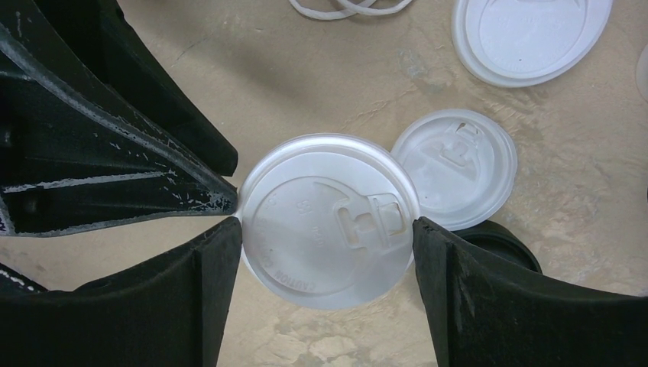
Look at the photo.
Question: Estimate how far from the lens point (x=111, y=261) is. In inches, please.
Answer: Somewhere near 12 inches.

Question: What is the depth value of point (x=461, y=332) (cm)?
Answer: It's 9 centimeters away.

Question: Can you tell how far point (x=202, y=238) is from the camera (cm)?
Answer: Approximately 11 centimeters.

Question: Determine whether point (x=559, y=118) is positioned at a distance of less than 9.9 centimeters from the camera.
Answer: Nope

